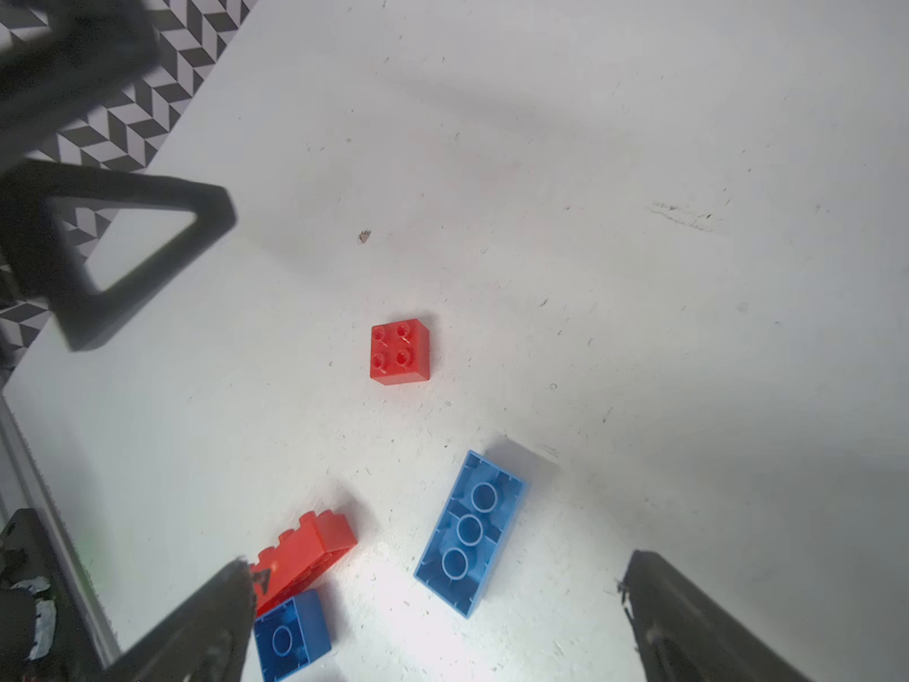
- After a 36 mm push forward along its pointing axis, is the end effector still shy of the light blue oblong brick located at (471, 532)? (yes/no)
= yes
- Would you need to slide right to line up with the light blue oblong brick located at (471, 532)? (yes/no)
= yes
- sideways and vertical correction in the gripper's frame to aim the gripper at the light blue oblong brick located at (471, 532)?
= 23 mm to the right; 68 mm down
